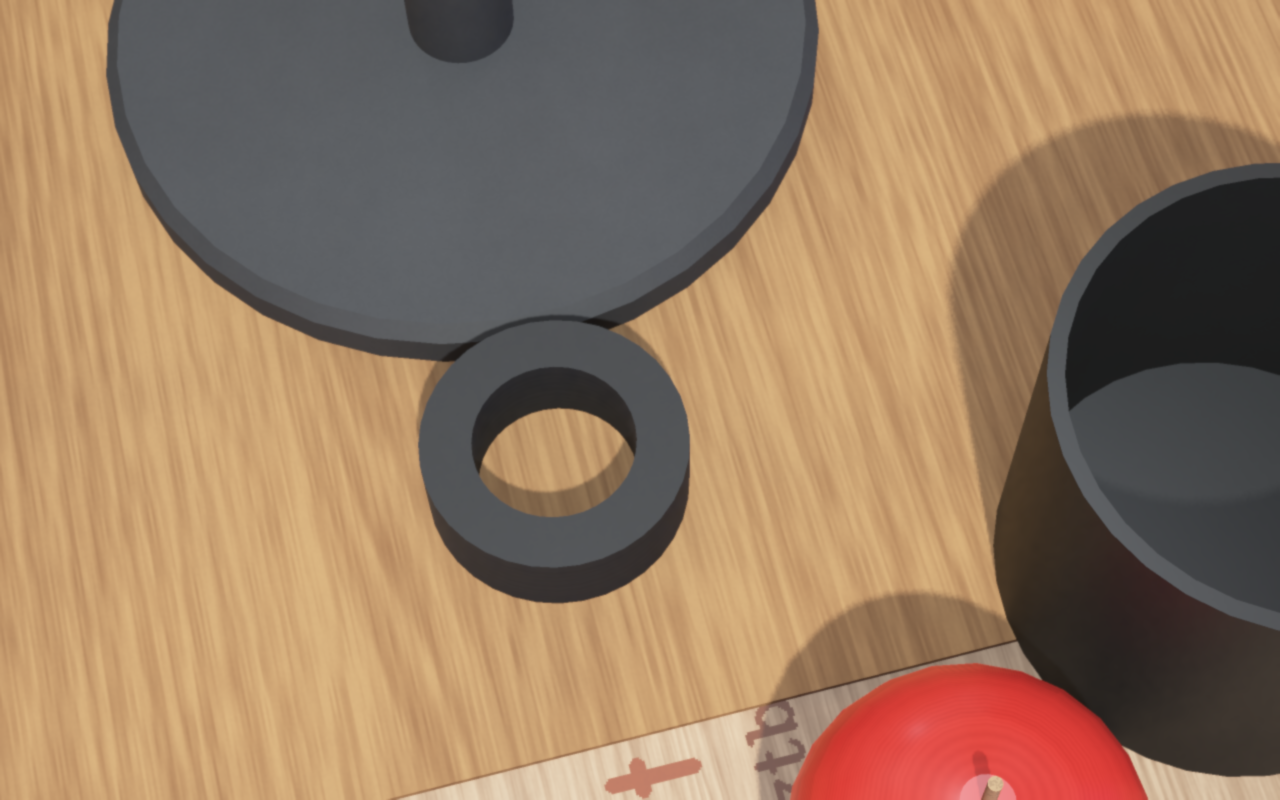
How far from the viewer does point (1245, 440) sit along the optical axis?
471 millimetres

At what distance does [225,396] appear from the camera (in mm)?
483

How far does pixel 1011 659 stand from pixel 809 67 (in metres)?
0.133

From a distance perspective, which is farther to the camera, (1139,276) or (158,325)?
(158,325)

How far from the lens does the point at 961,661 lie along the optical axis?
45.8cm

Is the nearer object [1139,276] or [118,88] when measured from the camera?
[1139,276]

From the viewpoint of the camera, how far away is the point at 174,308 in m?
0.492

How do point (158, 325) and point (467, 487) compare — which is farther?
point (158, 325)

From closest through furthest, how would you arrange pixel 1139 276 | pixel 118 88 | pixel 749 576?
pixel 1139 276 < pixel 749 576 < pixel 118 88

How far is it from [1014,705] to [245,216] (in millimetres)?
191

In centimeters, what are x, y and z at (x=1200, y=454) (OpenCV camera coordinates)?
(11.1, 1.1, 47.0)

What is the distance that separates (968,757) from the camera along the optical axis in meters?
0.389

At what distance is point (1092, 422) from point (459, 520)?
0.128 metres

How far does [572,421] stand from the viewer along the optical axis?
0.479 meters

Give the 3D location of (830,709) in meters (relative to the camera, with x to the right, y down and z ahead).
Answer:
(0.037, 0.059, 0.454)

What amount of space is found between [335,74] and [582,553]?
12.4cm

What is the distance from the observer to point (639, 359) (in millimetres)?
464

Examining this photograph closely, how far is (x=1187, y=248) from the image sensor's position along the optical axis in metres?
0.432

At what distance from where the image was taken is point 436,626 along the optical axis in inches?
18.14

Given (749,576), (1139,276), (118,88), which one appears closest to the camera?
(1139,276)

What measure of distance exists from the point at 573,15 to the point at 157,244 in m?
0.101

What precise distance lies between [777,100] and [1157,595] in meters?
0.154

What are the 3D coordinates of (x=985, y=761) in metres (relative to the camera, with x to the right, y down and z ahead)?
(0.057, 0.059, 0.388)
